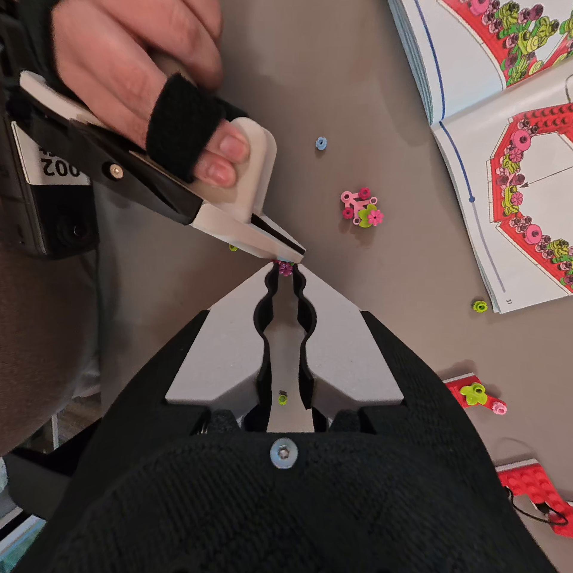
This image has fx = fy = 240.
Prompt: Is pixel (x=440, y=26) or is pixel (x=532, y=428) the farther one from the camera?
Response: pixel (x=532, y=428)

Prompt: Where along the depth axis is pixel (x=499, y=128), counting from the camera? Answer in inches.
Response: 5.3 inches

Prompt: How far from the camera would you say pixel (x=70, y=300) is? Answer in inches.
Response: 8.3 inches

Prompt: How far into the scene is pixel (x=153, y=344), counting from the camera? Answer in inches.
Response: 9.5 inches

